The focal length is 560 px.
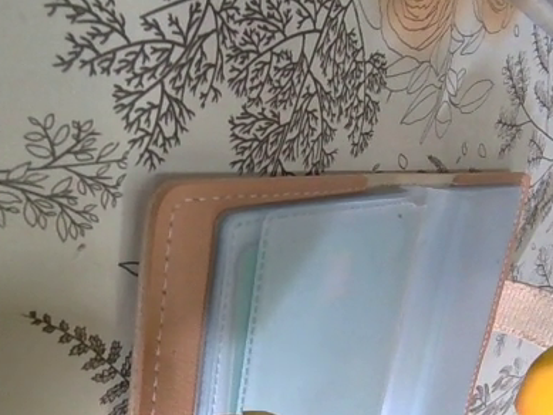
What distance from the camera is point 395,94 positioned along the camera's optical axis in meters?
0.136

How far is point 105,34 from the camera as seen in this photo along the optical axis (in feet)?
0.254

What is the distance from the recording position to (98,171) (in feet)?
0.267

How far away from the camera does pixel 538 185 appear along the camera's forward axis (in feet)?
0.752

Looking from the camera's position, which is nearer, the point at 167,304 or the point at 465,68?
the point at 167,304

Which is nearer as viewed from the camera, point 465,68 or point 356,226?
point 356,226

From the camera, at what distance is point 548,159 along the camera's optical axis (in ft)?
0.752

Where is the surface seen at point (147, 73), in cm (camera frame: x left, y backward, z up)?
(2.0, -8.4, 2.0)

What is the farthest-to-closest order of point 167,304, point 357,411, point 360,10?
point 357,411, point 360,10, point 167,304

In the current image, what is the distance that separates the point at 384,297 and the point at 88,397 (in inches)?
3.21

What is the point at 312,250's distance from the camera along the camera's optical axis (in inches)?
4.62

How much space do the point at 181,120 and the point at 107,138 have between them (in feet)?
0.046

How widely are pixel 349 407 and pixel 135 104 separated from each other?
100 mm

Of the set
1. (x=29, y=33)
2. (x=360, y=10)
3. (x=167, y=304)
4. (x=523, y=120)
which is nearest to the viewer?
(x=29, y=33)

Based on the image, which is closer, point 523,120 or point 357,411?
point 357,411

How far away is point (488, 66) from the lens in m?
0.169

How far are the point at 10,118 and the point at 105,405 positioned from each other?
5.1 cm

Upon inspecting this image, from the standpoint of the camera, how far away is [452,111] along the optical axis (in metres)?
0.159

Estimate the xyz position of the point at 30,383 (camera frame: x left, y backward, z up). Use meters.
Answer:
(0.038, -0.080, -0.027)

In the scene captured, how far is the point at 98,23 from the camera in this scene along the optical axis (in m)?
0.076

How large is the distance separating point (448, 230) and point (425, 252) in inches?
0.50

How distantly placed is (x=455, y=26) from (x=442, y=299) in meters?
0.079

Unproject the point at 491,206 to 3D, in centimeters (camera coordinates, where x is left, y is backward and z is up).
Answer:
(-6.8, -18.2, 0.0)
